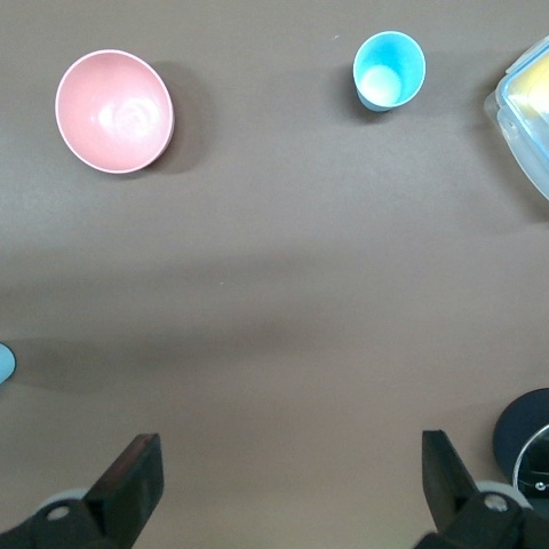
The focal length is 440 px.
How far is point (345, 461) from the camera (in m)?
0.629
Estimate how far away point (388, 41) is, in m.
0.483
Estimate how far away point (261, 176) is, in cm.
55.8
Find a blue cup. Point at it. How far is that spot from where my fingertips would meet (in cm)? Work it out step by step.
Where the fingertips would meet: at (293, 437), depth ≈ 16.4 cm
Blue cup: at (390, 68), depth ≈ 52.6 cm
Ahead = object depth - fingertip depth = 52.6 - 16.4 = 36.2 cm
Right of the fingertips ≈ 9.1 cm
Down from the fingertips ≈ -30.9 cm
Distance = √(ahead² + right² + down²) = √(36.2² + 9.1² + (-30.9)²) = 48.5 cm
